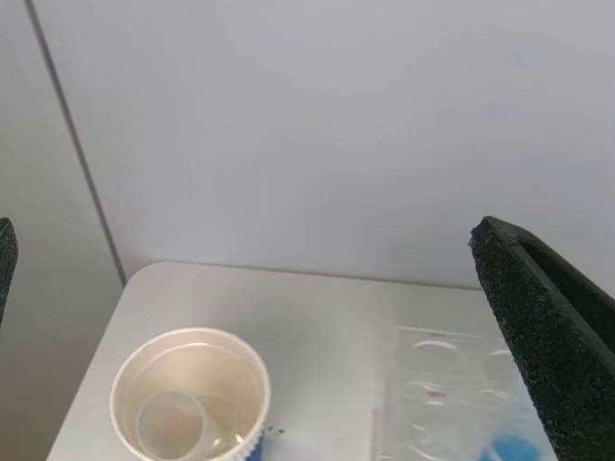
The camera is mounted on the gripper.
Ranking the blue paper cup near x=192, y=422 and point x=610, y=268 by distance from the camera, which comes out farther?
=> Point x=610, y=268
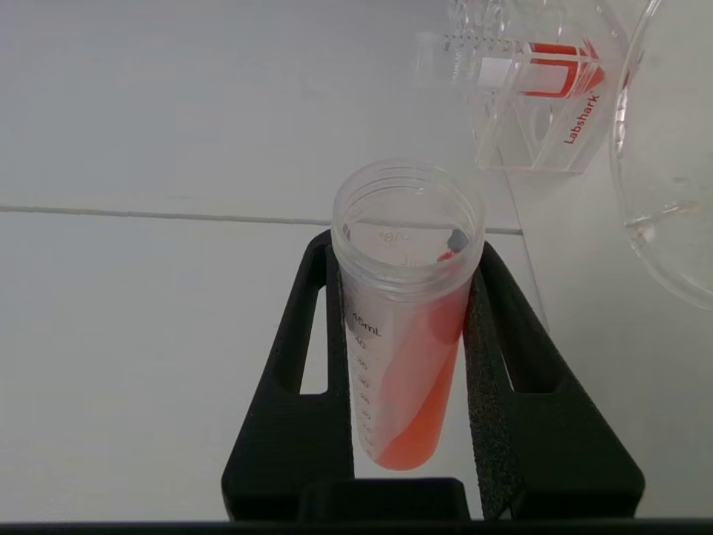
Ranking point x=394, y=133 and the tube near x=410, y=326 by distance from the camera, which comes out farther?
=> Point x=394, y=133
